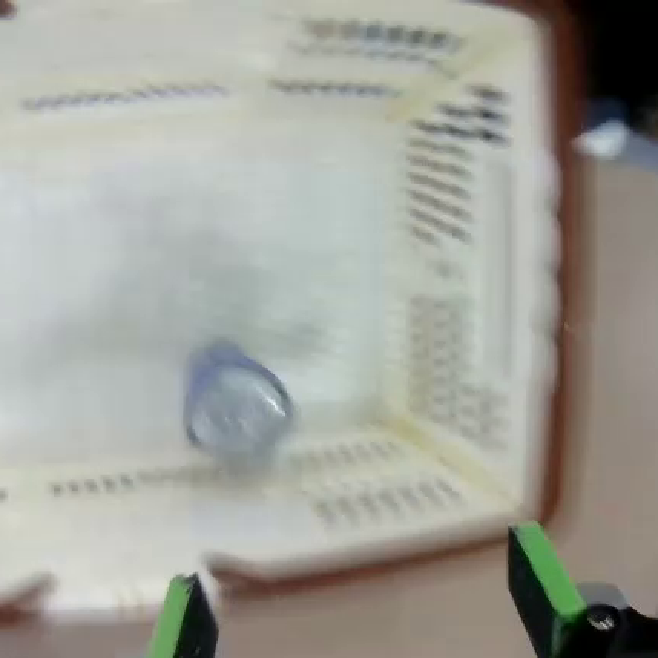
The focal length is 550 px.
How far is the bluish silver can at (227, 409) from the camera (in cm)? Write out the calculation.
Actual size ≈ 5.3 cm
Opposite edges: (199, 449), (261, 365)
Apparent size = √((261 − 199)² + (449 − 365)²) = 104 px
Depth = focal length × actual size ÷ apparent size = 550 × 5.3 ÷ 104 = 28.0 cm
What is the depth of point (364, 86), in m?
0.321
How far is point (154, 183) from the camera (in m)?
0.343
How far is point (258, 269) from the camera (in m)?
0.379
